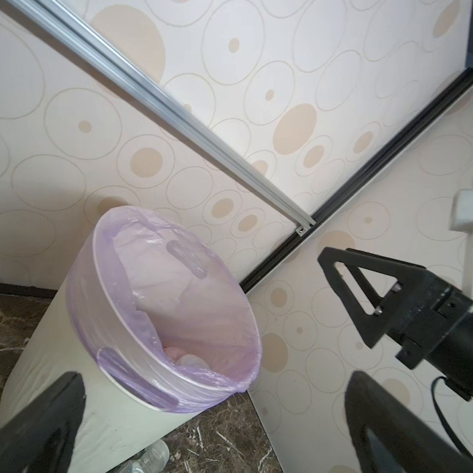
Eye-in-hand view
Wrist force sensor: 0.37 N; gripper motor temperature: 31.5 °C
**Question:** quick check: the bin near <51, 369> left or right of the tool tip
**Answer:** left

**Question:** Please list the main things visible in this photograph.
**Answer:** Lined bin, patterned walls, metal rail, dark floor, black mechanical part, dark gripper fingers

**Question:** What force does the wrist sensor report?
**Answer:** 0.37 N

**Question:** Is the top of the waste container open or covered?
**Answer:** The top of the waste container is open.

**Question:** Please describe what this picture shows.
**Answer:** The picture shows a pale bin with a translucent purple liner standing on a dark marbled floor beside walls patterned with circles, with black gripper fingers at the lower edges and a black mechanical part at the right.

